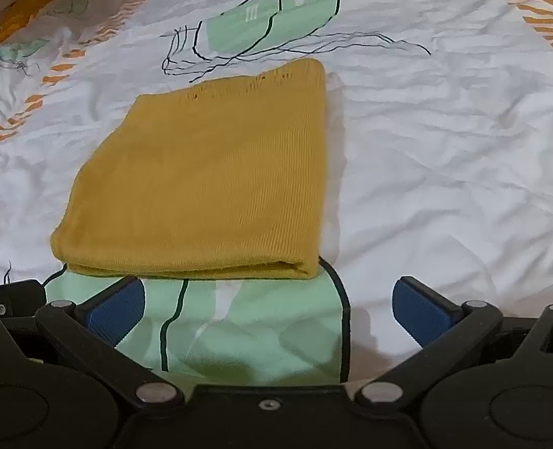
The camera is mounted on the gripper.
Prompt: Is the distance from the camera to the spot at pixel <279, 61> greater than the distance to the spot at pixel <136, 200>? Return a boolean.
Response: True

Prompt: Please compute the straight-line distance between the spot at pixel <281, 229> and the spot at pixel <107, 9>. Answer in mm.
Response: 930 millimeters

Prompt: Check whether the spot at pixel <107, 9> lies at a greater depth than the spot at pixel <150, 226>. Return a boolean.
Response: True

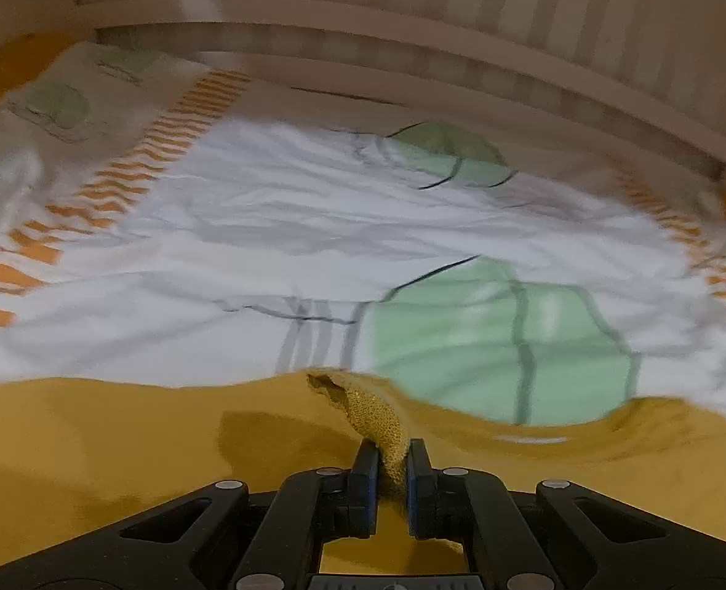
Prompt: Is the distance from the camera to the spot at pixel <426, 15> greater than the distance to the spot at pixel <336, 160>? Return a boolean.
Response: True

Prompt: Please compute the straight-line distance between the spot at pixel <28, 162> and the spot at pixel <191, 372>. Answer in mm.
Response: 396 millimeters

Prompt: Check whether the spot at pixel <28, 162> lies at a greater depth than the spot at pixel <191, 372>. Return a boolean.
Response: True

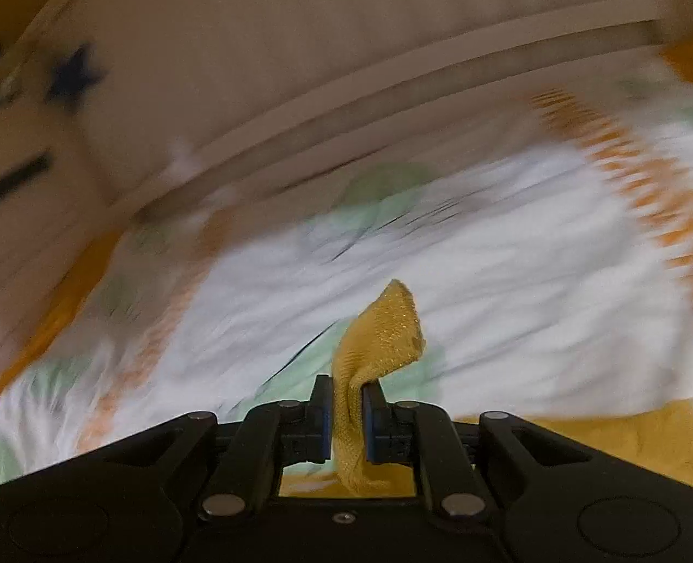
Prompt: Is the distance from the camera to the spot at pixel <680, 265> greater than the distance to the spot at pixel <340, 242>? Return a boolean.
Response: False

Prompt: Please compute the straight-line distance between the spot at pixel <69, 405> and the spot at pixel <571, 238>. Answer in mm.
Response: 807 millimeters

Prompt: Check whether the spot at pixel <69, 405> lies at a greater depth than the spot at pixel <125, 80>. Return a boolean.
Response: False

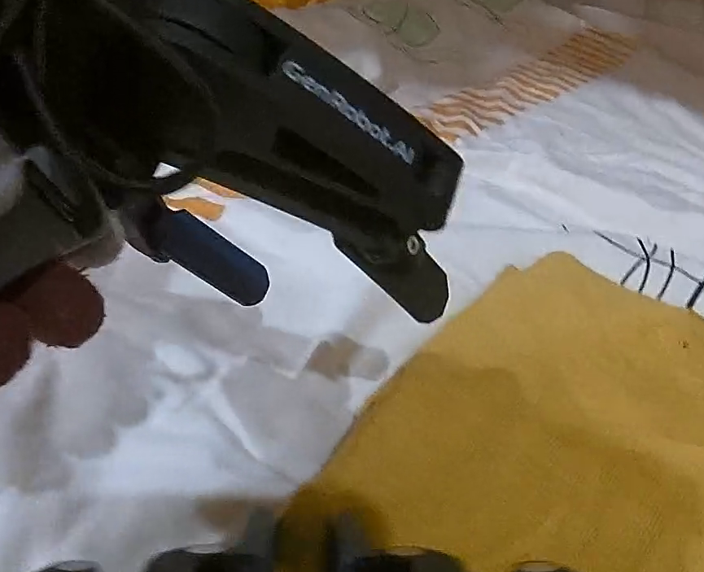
Prompt: Is the distance from the camera to the spot at pixel <337, 375> greater than the distance to the spot at pixel <510, 94>? Return a boolean.
Response: False

Prompt: Please compute the straight-line distance between the spot at pixel <537, 102> and the spot at pixel <337, 375>. Answer in mm.
Response: 497 millimeters

Prompt: Check whether the spot at pixel <43, 504> lies at a greater depth than the spot at pixel <537, 102>. Return a boolean.
Response: False

